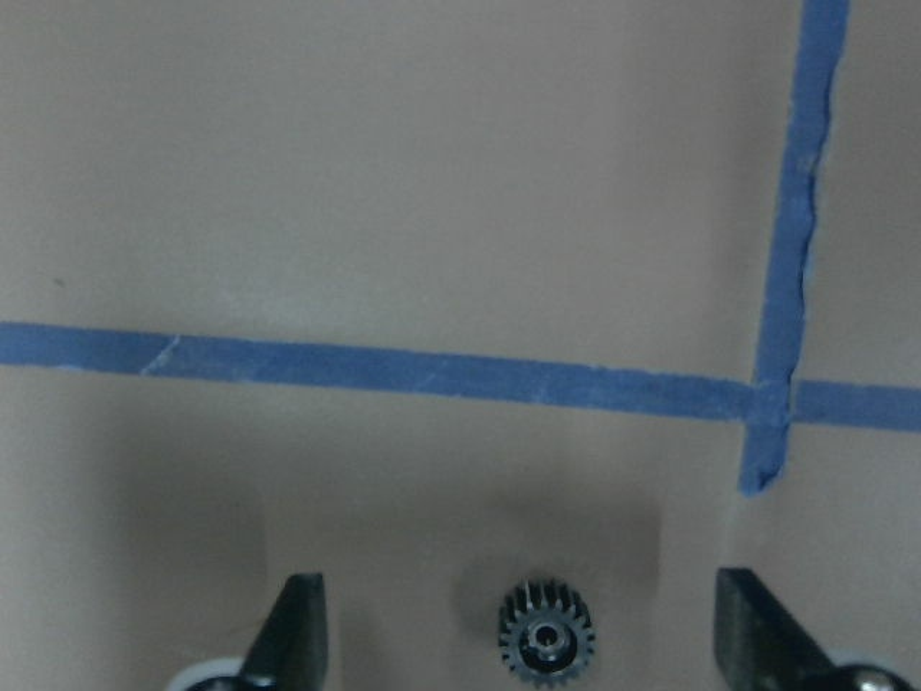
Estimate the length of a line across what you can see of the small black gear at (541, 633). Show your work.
Physical size ≈ 2.1 cm
Opposite edges: (500, 633), (593, 633)
Size in pixels = 593 − 500 = 93 px
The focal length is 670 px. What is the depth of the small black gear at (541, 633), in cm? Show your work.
Depth = focal length × physical size ÷ size in pixels = 670 × 2.1 ÷ 93 = 15.1 cm
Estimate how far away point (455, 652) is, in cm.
16.2
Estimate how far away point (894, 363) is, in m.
0.150
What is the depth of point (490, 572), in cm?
15.9
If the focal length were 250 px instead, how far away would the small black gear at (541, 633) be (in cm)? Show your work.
Depth = focal length × physical size ÷ size in pixels = 250 × 2.1 ÷ 93 = 5.6 cm
